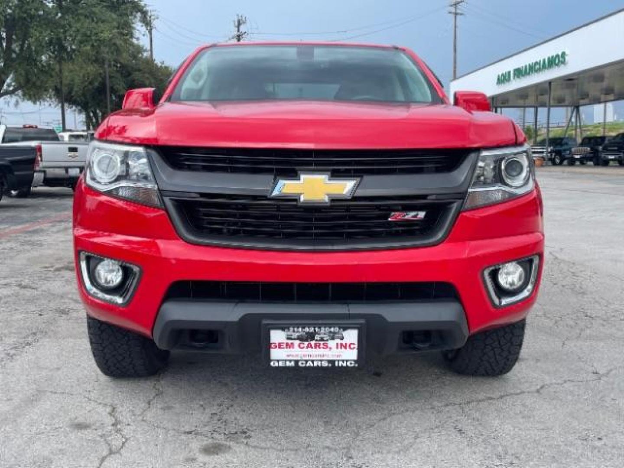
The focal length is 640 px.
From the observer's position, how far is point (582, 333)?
4.19 metres

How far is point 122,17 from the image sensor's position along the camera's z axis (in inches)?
946

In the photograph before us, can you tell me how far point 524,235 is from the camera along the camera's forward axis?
279 centimetres

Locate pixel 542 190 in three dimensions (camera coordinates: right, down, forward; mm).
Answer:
(6057, -1143, 16828)

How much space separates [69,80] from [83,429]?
3459cm

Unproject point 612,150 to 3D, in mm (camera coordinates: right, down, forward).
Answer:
(14709, -4110, 31422)

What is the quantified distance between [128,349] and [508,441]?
1.81 m

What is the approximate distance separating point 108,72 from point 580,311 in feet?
128

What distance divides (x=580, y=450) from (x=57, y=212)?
34.9 feet

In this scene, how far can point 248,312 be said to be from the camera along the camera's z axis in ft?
8.31

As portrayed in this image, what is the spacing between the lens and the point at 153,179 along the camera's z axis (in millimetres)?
2648

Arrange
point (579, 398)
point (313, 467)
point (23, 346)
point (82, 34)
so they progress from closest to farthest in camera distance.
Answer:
1. point (313, 467)
2. point (579, 398)
3. point (23, 346)
4. point (82, 34)

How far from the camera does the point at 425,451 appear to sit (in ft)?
8.55

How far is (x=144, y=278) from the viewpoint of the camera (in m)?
2.62

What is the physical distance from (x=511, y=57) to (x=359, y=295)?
109 ft

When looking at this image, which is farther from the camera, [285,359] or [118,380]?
[118,380]

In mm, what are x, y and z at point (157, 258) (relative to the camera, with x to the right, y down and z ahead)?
(-623, 98, 2576)

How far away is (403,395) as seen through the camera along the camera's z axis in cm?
317

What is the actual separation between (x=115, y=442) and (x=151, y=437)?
14 centimetres

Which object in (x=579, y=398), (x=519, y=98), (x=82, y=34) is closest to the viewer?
(x=579, y=398)

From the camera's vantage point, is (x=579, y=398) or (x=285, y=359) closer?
(x=285, y=359)

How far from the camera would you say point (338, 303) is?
8.44 feet

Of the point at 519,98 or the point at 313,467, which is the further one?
the point at 519,98
